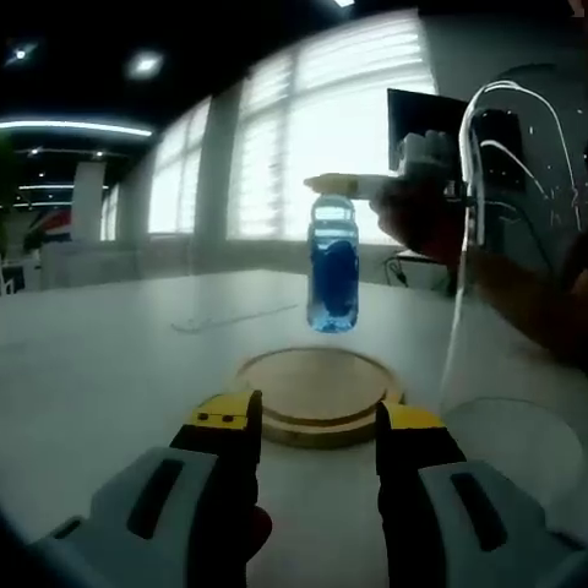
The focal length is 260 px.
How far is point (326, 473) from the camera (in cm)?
13.6
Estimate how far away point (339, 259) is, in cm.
32.1
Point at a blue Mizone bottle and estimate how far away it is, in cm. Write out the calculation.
Position in the image: (332, 306)
Edges: (333, 195), (333, 332)
Apparent size = 332 - 195 = 137 px
Actual size ~ 17.8 cm
Depth = focal length * actual size / apparent size = 260 * 17.8 / 137 = 33.8 cm
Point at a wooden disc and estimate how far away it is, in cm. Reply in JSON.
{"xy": [324, 392], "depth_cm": 21.8}
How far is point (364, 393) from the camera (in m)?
0.218
